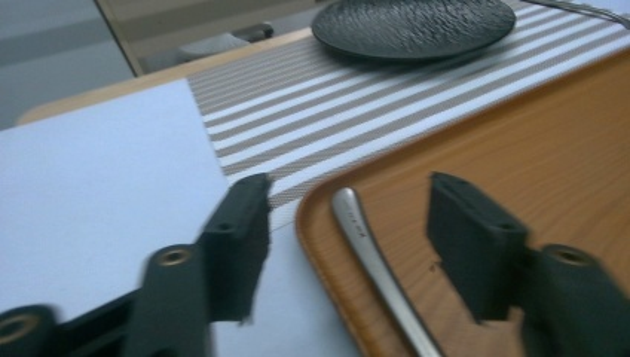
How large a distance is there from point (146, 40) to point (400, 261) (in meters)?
1.364

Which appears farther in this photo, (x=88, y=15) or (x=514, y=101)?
(x=88, y=15)

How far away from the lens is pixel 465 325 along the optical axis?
134 millimetres

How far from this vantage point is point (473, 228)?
3.05 inches

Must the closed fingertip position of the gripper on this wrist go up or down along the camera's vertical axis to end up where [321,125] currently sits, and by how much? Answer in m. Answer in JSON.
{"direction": "up", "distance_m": 0.048}

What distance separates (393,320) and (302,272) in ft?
0.163

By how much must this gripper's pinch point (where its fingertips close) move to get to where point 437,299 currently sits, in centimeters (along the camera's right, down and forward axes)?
(4.4, 4.7, 2.9)

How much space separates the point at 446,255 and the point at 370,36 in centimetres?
30.9

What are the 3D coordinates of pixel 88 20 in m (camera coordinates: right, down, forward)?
(-0.759, -0.525, 1.066)

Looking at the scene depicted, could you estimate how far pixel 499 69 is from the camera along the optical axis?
0.943ft

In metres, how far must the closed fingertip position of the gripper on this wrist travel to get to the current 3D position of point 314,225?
0.068

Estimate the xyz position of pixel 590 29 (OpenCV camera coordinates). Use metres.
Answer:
(0.281, -0.152, 0.328)

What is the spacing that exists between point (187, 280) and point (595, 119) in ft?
0.899

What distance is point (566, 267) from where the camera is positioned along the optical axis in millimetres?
63

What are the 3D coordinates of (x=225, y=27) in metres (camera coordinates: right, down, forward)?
(-0.374, -0.618, 1.321)

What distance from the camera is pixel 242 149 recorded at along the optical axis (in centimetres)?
24.3

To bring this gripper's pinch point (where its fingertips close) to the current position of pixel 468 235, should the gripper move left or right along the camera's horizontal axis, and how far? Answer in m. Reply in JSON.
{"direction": "right", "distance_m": 0.028}

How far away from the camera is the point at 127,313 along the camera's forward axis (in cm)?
6.5

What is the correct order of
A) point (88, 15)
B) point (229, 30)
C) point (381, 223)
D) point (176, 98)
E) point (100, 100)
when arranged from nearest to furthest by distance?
point (381, 223) < point (176, 98) < point (100, 100) < point (88, 15) < point (229, 30)

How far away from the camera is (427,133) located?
0.212 metres

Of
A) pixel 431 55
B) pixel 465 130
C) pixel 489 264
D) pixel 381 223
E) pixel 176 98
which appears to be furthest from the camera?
pixel 176 98

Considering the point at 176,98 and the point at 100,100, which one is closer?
the point at 176,98

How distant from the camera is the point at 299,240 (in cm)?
16.1

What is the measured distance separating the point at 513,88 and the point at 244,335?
27.0cm

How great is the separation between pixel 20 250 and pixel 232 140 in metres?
0.149

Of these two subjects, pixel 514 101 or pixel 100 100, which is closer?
pixel 514 101

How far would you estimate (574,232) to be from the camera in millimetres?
159
